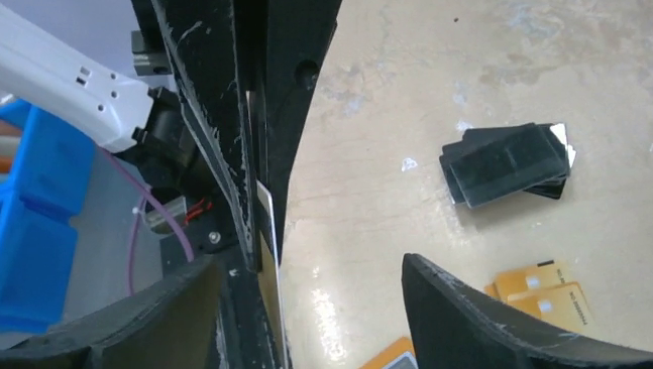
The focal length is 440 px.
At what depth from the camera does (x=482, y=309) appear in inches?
3.73

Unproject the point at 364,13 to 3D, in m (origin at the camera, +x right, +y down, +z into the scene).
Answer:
(0.051, -0.228, 0.587)

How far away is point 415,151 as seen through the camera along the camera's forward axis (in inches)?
18.59

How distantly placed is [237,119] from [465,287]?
0.271ft

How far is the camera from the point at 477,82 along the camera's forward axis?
0.48 metres

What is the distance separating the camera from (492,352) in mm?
72

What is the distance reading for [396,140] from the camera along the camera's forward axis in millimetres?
487

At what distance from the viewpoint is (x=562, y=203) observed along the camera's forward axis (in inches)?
15.56

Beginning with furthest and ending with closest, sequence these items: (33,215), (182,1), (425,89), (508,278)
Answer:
(33,215), (425,89), (508,278), (182,1)

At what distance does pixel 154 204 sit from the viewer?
1.819 ft

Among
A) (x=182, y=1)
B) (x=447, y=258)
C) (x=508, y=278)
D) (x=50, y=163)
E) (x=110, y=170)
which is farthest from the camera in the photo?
(x=110, y=170)

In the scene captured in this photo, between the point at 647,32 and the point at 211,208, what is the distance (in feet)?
1.63

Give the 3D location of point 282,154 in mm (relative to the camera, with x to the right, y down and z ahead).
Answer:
(-15, -10, 148)

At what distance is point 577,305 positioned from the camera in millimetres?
332

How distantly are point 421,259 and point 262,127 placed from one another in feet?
0.22

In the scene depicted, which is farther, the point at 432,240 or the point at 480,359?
the point at 432,240

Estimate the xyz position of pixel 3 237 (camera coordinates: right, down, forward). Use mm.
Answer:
(-370, 61, 486)

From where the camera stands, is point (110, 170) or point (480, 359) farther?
point (110, 170)

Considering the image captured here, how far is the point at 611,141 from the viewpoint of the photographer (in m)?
0.40

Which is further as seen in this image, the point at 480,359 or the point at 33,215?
the point at 33,215

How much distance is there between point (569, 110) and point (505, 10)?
15.2cm

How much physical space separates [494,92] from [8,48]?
0.45 meters

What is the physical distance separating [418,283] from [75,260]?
0.60 metres
